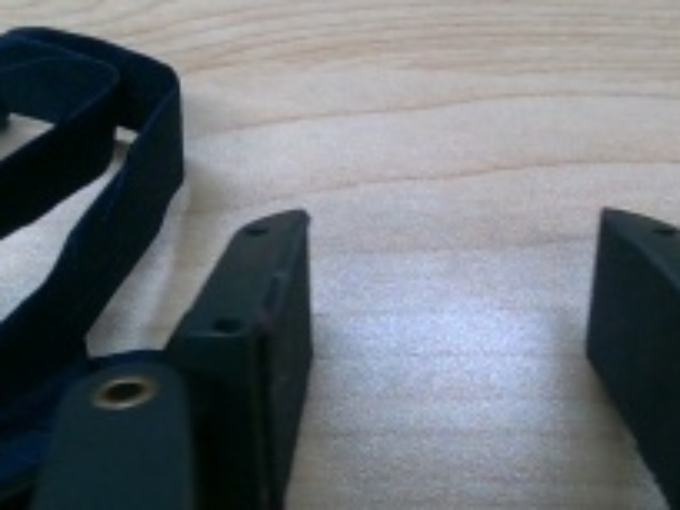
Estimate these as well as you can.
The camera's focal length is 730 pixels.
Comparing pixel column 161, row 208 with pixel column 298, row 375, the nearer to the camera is pixel column 298, row 375.
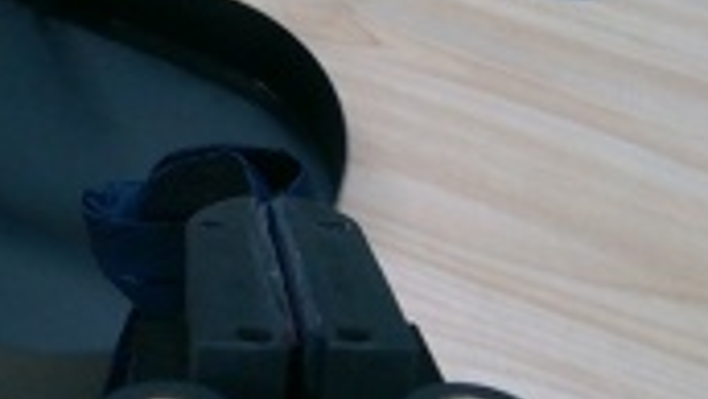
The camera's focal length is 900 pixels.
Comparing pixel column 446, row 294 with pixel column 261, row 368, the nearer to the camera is pixel column 261, row 368.
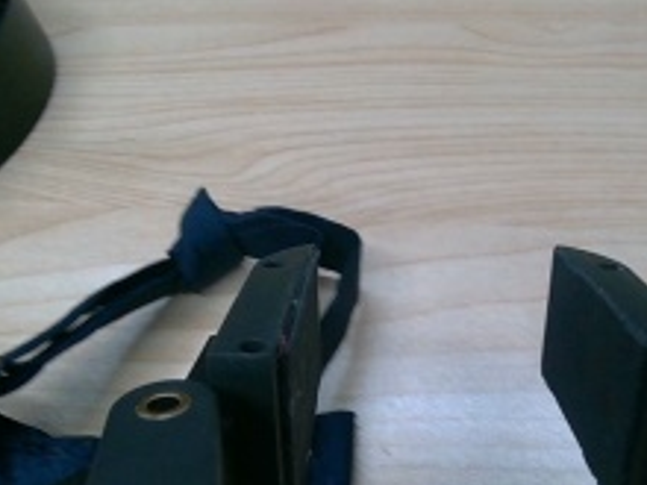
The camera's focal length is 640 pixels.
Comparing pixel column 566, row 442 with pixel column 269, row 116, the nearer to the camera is pixel column 566, row 442.
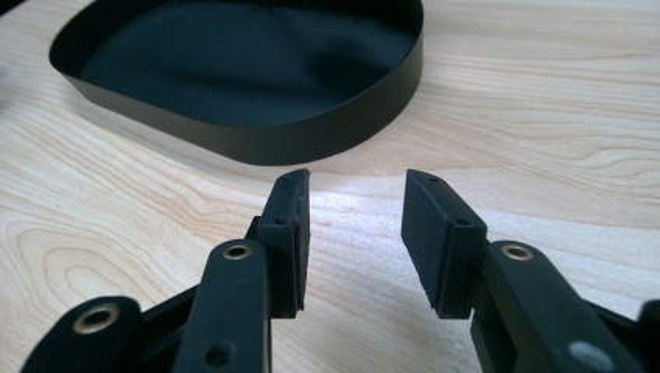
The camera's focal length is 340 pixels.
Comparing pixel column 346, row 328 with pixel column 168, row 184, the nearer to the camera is pixel column 346, row 328.
